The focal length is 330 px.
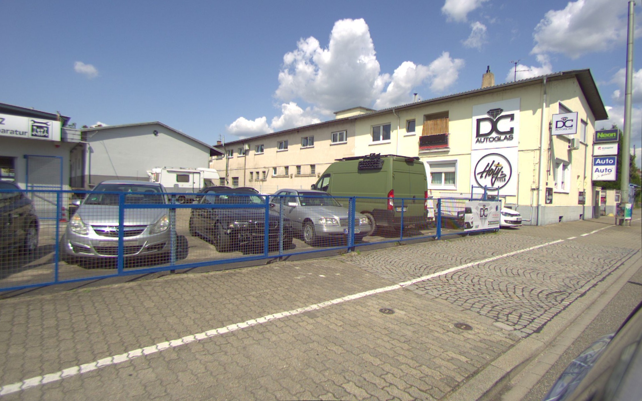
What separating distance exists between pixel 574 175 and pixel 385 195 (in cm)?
1658

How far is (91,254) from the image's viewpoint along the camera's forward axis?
17.2 feet

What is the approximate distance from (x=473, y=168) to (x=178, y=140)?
88.0 feet

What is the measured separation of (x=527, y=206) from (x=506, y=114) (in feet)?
16.2

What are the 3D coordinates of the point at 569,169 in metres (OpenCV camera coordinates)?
(14.92, -1.55, 19.59)

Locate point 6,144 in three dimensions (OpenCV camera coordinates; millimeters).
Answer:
(-9949, -1623, 10655)

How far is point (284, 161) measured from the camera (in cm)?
3417

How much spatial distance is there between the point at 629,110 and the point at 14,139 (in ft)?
93.6

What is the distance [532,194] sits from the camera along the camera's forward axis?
17159 mm

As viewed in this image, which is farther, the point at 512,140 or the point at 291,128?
the point at 291,128

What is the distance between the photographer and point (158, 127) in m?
31.7

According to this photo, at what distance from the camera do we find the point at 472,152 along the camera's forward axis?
19476mm

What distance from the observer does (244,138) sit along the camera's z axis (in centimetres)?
3944

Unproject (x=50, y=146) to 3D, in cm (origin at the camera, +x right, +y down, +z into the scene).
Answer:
(-912, -165, 1136)

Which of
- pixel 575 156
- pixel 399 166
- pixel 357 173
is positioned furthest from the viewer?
pixel 575 156

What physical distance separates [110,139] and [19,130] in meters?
21.0

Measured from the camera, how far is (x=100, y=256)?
5224 millimetres

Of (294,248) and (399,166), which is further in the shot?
(399,166)

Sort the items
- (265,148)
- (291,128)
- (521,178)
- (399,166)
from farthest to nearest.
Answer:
(265,148)
(291,128)
(521,178)
(399,166)

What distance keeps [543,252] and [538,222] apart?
986 centimetres

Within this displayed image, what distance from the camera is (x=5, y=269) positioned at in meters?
5.27

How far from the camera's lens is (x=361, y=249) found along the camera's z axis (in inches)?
320

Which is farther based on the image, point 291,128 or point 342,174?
point 291,128
